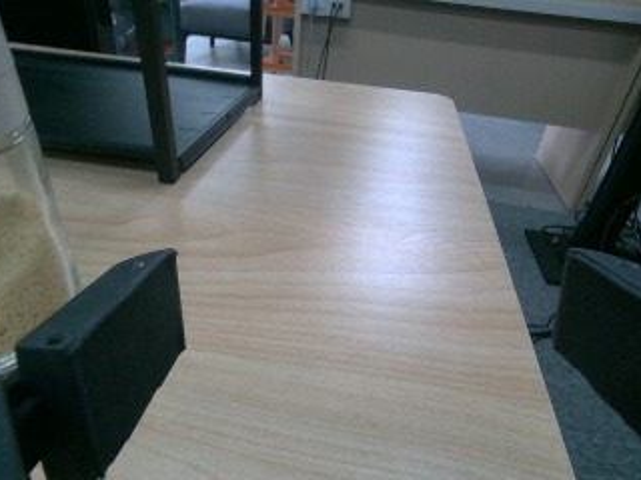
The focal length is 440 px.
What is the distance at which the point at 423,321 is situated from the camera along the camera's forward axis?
0.19m

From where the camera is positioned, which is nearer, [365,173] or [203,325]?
[203,325]

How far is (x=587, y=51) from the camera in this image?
1460 mm

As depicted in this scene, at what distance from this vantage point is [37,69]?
42.0 centimetres

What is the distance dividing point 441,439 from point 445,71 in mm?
1613

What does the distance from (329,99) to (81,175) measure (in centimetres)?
26.4

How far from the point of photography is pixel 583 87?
1523 millimetres

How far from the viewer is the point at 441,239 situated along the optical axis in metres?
0.25

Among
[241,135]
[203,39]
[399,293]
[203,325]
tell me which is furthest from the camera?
[203,39]

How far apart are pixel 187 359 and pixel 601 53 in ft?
5.84

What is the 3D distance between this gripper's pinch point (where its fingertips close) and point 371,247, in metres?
0.12

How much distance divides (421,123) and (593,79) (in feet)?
4.81

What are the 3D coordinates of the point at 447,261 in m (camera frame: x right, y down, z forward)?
(0.067, 0.011, 0.229)

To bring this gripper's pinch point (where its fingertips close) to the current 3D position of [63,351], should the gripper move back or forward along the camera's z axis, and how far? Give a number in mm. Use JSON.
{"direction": "back", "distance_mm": 53}

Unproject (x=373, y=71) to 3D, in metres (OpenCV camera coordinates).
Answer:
(0.195, -0.618, 1.581)

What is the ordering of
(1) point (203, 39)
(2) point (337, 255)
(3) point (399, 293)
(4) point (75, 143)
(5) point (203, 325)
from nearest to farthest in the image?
(5) point (203, 325), (3) point (399, 293), (2) point (337, 255), (4) point (75, 143), (1) point (203, 39)

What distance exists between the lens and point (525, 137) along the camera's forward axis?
241.1 centimetres

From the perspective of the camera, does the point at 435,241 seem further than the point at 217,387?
Yes

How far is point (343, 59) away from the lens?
5.152ft

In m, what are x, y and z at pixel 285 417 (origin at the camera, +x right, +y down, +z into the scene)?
(-0.012, 0.060, 0.148)

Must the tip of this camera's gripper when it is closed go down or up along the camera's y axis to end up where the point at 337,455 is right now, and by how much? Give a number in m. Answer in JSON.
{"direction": "down", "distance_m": 0.062}

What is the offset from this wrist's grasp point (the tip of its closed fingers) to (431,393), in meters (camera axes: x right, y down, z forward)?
(0.029, 0.050, 0.047)

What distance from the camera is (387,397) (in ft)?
0.52

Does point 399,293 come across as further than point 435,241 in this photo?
No

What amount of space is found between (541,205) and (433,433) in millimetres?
1833

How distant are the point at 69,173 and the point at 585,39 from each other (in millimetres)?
1698

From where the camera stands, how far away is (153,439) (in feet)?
0.45
